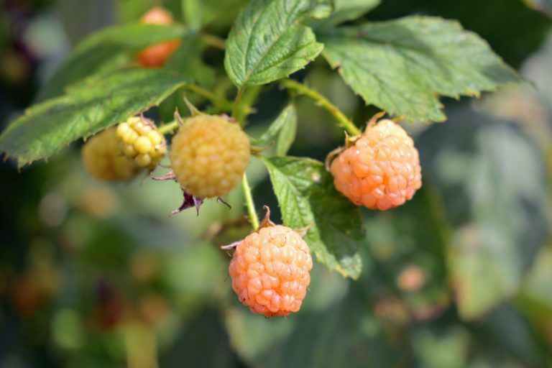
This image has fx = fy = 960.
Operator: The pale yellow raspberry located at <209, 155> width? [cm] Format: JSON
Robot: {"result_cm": 1.6}
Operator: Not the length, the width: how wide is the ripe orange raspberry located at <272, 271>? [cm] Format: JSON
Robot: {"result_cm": 1.8}
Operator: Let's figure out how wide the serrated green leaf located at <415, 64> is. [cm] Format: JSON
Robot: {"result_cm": 2.4}
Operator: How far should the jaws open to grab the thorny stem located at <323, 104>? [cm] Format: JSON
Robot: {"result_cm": 0.2}
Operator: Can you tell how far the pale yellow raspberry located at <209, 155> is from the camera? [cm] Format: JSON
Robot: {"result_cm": 18.1}
